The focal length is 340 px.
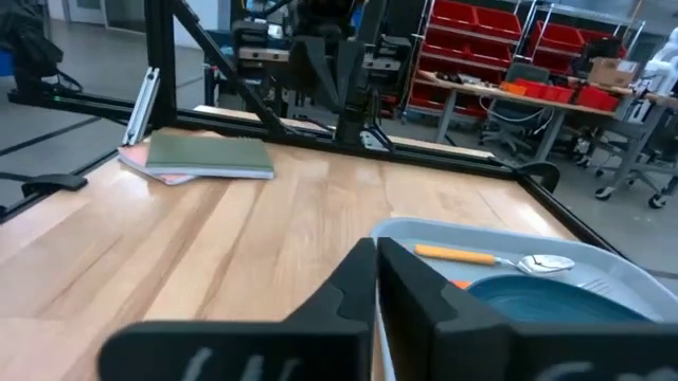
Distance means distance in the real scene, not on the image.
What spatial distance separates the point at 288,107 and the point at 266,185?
2.27 meters

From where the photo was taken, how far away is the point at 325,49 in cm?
33.8

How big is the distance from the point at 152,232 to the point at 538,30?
435.2 cm

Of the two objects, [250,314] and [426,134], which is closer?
[250,314]

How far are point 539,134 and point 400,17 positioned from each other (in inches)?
73.49

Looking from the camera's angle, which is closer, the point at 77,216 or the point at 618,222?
the point at 77,216

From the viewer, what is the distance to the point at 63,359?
0.734 feet

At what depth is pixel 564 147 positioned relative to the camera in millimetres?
3791

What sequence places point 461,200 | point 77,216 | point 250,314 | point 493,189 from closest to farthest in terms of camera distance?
1. point 250,314
2. point 77,216
3. point 461,200
4. point 493,189

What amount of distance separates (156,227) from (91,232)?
0.189 ft

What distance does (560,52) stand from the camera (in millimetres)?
3630

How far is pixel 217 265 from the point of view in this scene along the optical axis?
329 millimetres

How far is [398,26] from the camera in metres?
3.47

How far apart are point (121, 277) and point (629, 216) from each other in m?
3.51

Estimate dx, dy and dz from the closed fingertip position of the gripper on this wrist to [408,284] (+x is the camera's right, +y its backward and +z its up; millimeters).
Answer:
(4, 37, -1)

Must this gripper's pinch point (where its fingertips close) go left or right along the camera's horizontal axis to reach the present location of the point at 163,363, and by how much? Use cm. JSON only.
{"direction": "left", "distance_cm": 2.9}

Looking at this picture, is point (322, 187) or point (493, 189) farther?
point (493, 189)

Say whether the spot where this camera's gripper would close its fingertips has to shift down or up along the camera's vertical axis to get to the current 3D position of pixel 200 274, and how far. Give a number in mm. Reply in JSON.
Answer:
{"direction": "down", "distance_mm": 57}

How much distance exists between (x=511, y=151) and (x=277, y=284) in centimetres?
388.0

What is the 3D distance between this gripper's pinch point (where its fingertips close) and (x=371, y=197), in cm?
41.0

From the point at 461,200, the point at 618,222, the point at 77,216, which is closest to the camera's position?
the point at 77,216

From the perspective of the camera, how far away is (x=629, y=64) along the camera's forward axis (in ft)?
9.95

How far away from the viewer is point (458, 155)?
729 millimetres

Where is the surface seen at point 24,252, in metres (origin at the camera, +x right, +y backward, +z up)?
(-0.279, -0.300, -0.053)

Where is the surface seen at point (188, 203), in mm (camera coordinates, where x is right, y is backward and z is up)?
(-184, -413, -13)

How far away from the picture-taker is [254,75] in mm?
348

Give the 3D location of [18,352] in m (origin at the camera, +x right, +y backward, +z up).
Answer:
(-0.211, -0.223, -0.105)
